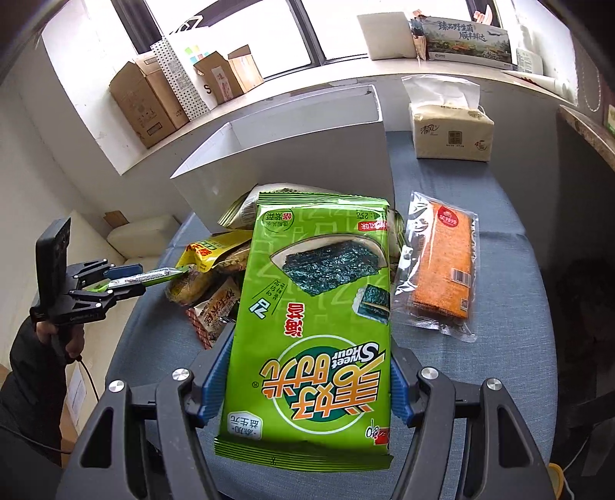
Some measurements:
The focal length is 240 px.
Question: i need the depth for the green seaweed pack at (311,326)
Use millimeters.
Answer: 97 mm

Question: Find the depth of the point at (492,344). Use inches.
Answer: 5.7 in

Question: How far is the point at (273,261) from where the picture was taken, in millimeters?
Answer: 114 mm

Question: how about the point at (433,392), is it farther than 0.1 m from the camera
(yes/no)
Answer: no

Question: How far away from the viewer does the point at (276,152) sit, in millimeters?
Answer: 228 mm

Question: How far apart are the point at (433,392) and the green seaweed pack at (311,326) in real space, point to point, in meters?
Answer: 0.056 m

